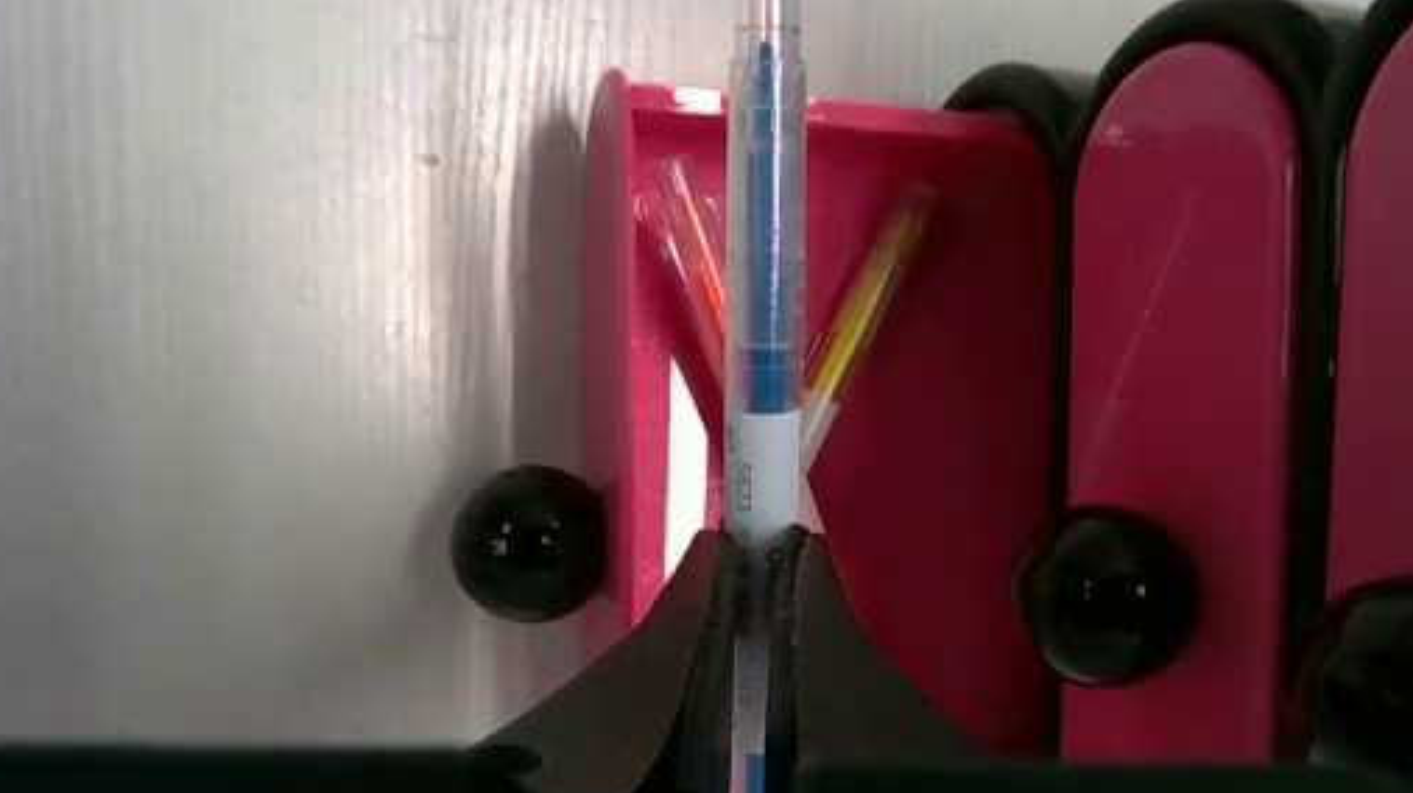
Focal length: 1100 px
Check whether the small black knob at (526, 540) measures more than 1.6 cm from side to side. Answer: Yes
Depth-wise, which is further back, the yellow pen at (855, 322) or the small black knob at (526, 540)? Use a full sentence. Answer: Of the pair the yellow pen at (855, 322) and the small black knob at (526, 540), the one farther out is the yellow pen.
